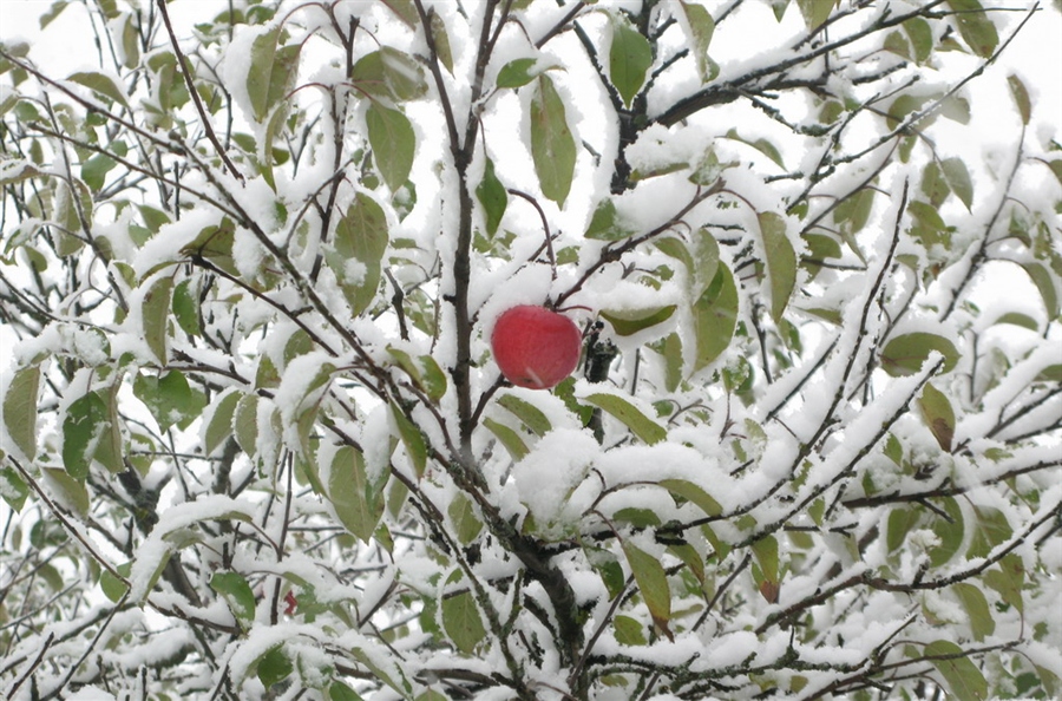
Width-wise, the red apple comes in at 0.06 m.
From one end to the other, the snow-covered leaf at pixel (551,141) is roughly 0.09 m.
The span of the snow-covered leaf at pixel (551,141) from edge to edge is 0.03 m.
